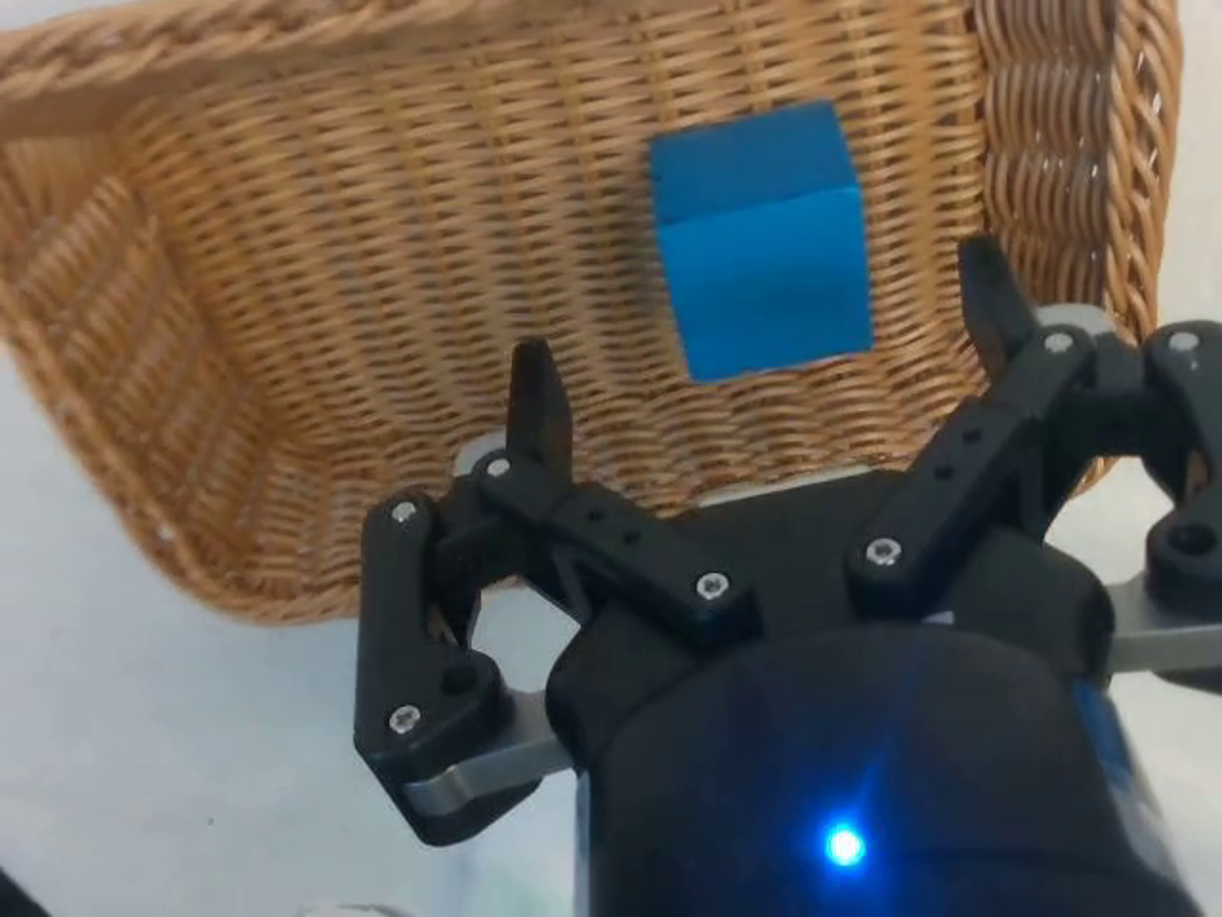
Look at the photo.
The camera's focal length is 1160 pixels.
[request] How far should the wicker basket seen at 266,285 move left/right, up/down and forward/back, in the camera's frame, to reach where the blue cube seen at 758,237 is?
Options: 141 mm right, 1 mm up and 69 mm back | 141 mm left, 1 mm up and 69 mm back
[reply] 141 mm right, 1 mm up and 69 mm back
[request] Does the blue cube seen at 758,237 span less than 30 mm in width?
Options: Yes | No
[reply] No
